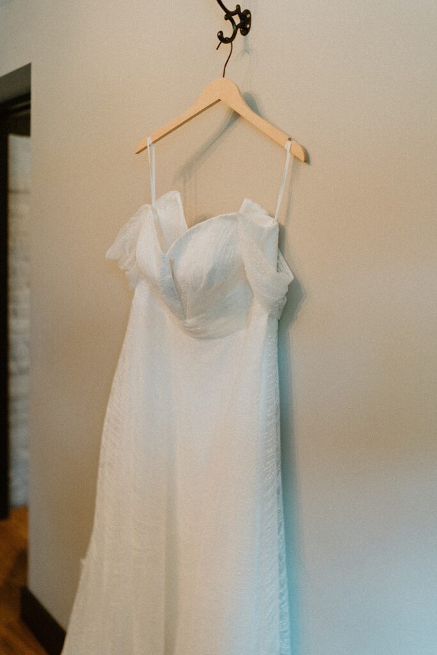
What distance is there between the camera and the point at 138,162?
1.57 metres

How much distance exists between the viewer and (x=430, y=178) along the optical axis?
0.94 meters

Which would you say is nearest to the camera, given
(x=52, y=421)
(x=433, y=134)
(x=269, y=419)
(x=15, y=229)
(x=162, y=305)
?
(x=433, y=134)

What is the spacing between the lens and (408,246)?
98 cm

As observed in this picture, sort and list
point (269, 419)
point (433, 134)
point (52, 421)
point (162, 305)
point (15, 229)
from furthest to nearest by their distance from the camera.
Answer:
point (15, 229)
point (52, 421)
point (162, 305)
point (269, 419)
point (433, 134)

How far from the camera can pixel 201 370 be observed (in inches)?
50.9

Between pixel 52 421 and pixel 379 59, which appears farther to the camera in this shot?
pixel 52 421

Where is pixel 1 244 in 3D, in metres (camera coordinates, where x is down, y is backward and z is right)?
(-0.41, -2.90, -1.06)

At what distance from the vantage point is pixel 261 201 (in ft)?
4.04

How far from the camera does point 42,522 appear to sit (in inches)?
83.0

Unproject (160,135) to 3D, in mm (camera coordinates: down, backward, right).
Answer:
(-432, -1332, -130)

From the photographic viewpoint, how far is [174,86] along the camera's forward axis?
143cm

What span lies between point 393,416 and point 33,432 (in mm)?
1492

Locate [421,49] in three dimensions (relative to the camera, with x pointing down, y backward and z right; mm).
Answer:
(-443, -942, 323)

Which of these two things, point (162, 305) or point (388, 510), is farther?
point (162, 305)

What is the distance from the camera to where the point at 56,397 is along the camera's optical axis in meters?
1.98

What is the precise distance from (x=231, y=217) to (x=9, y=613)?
1906 millimetres

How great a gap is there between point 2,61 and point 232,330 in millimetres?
1574

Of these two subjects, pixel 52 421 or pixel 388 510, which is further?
pixel 52 421

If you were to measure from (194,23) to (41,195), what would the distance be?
89cm

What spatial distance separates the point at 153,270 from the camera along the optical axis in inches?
48.9

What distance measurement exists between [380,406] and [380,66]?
1.91ft

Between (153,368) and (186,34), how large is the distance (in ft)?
2.58
